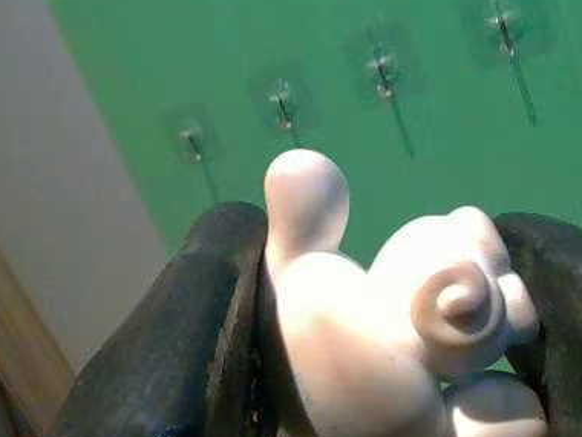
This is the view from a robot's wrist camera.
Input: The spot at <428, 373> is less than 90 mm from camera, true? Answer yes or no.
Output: yes
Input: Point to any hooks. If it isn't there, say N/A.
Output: <379, 74>
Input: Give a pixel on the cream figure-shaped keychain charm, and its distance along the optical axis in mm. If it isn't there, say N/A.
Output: <376, 370>, 71 mm
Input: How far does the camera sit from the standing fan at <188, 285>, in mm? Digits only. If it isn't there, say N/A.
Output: N/A
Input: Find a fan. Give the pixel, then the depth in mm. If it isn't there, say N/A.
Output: N/A
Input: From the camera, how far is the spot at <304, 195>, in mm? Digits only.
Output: 86
